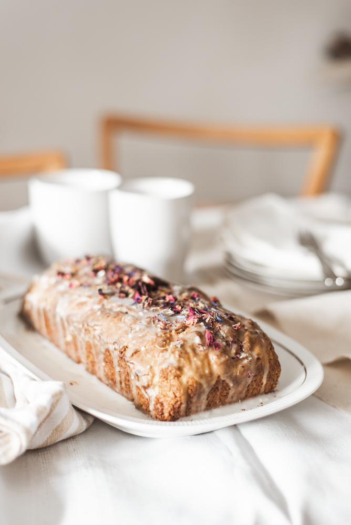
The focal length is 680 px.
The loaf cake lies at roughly 0.538 m from the camera.
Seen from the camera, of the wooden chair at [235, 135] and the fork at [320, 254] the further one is the wooden chair.
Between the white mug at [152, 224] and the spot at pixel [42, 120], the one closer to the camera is the white mug at [152, 224].
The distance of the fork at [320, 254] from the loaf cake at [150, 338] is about 0.270 m.
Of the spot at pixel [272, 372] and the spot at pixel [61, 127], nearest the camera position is the spot at pixel [272, 372].
